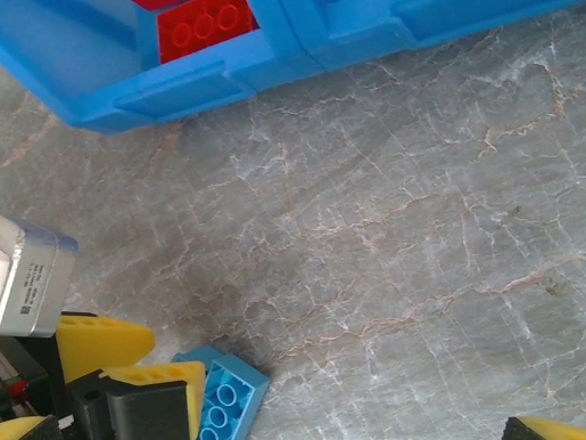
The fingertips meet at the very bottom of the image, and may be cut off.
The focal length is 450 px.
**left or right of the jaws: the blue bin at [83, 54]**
Left.

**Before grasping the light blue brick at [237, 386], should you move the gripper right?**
No.

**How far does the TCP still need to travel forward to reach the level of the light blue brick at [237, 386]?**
0.134 m.

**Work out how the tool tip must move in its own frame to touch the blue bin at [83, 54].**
0.116 m to the left / 0.073 m up / 0.221 m forward.

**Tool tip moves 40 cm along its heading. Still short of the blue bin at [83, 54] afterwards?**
No.

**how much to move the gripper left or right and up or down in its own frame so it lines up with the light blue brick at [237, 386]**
0.025 m to the left / 0.102 m down.

